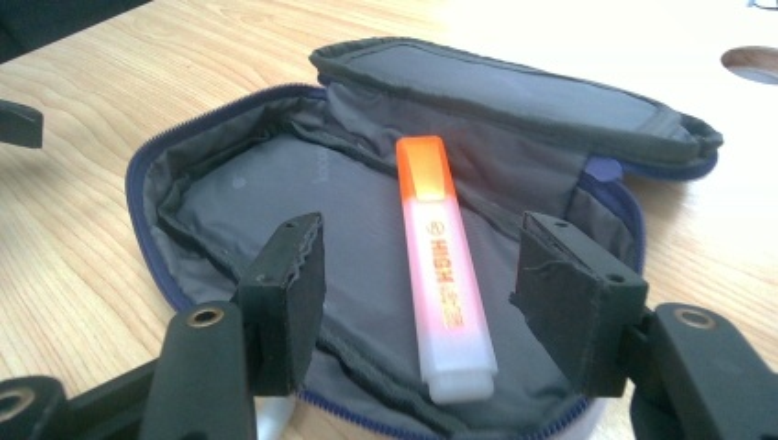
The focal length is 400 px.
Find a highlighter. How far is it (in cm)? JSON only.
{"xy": [457, 362], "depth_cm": 13.0}
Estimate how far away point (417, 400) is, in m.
0.13
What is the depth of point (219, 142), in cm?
21.7
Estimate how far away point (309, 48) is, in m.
0.33
